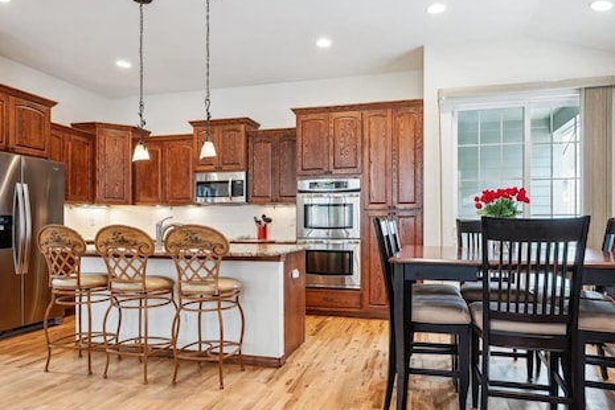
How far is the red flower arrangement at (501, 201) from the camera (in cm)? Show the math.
Edge pixels: (474, 205), (529, 200)
Actual size ≈ 34.6 cm
Size in the image = sqrt((529 - 474)^2 + (205 - 200)^2) = 55 px
Focal length ≈ 430 px
Depth = focal length * actual size / size in the image = 430 * 34.6 / 55 = 270.5 cm
